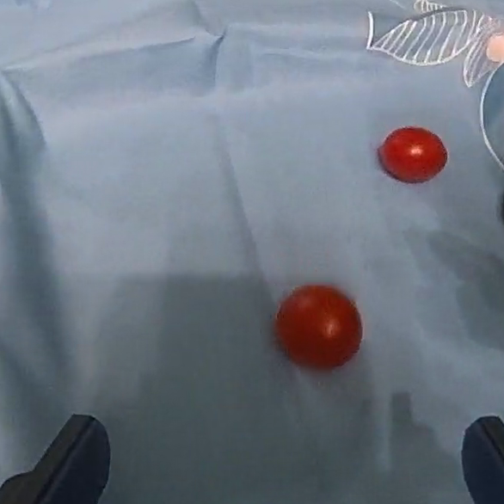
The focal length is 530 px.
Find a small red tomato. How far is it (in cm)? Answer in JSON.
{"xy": [316, 321], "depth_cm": 16.5}
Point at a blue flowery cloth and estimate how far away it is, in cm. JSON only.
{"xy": [82, 103], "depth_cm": 21.8}
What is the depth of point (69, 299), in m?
0.174
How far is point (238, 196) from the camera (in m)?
0.215
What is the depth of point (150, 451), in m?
0.151
